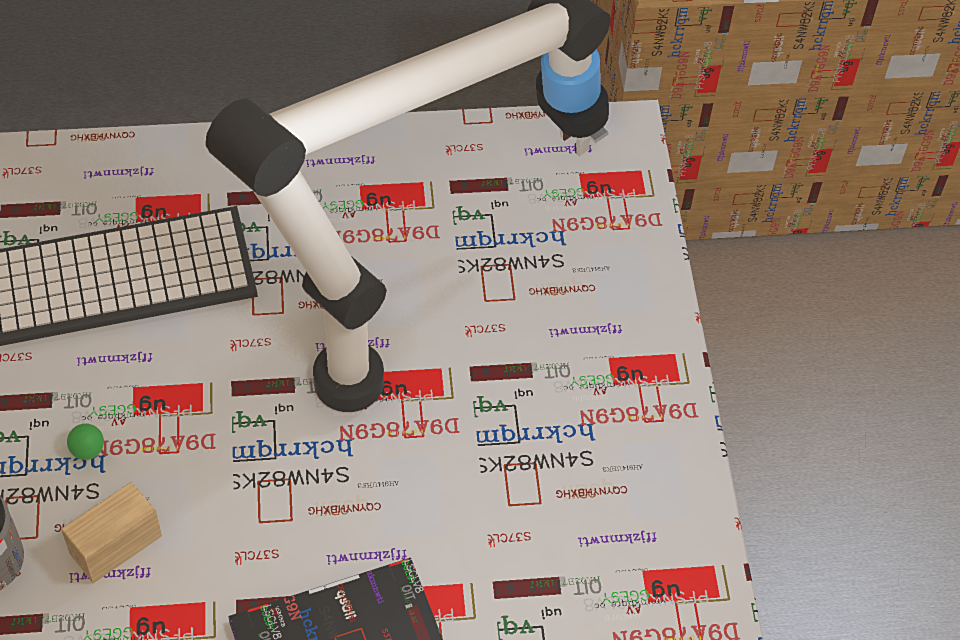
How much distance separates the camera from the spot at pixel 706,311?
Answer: ~3.27 meters
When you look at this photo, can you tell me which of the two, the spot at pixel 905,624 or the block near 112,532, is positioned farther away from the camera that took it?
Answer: the spot at pixel 905,624
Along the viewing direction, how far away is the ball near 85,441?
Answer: ~1.95 meters
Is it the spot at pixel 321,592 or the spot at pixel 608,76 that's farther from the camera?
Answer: the spot at pixel 608,76
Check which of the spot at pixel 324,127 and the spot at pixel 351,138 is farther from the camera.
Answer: the spot at pixel 351,138
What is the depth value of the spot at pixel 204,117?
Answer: ~3.48 meters
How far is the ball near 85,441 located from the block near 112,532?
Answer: ~0.13 meters
